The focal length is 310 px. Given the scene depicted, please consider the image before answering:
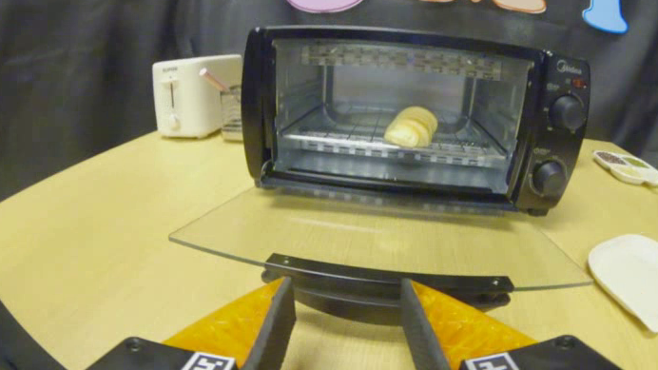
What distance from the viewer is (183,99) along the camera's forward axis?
19.88 inches

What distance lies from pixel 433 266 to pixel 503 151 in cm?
17.1

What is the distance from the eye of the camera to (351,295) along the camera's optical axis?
0.533 feet

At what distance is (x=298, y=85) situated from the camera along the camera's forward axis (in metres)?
0.356

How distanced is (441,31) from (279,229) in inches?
27.12

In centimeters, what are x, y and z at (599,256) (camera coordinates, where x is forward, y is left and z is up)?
(22.2, -27.3, -9.4)

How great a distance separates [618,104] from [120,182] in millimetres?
1186

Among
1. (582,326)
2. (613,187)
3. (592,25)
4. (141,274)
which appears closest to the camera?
(582,326)

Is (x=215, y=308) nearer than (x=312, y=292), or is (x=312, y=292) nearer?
(x=312, y=292)

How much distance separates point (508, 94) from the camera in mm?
288

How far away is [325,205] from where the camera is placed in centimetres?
34.7

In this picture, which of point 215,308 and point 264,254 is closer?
point 215,308

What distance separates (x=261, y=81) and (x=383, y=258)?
22.3 cm

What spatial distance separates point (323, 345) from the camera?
0.578 ft

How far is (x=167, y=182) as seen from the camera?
15.54 inches

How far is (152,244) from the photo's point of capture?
26.8cm

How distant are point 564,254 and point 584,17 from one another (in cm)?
77.2

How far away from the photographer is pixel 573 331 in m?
0.155

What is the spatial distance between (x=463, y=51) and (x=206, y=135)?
49.4 centimetres

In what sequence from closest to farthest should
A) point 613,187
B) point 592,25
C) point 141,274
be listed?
point 141,274 < point 613,187 < point 592,25

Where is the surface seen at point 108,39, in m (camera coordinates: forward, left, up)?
(0.592, 0.615, 0.426)

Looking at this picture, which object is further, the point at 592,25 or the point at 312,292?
the point at 592,25

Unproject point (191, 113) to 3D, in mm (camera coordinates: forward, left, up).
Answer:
(520, 255, 144)
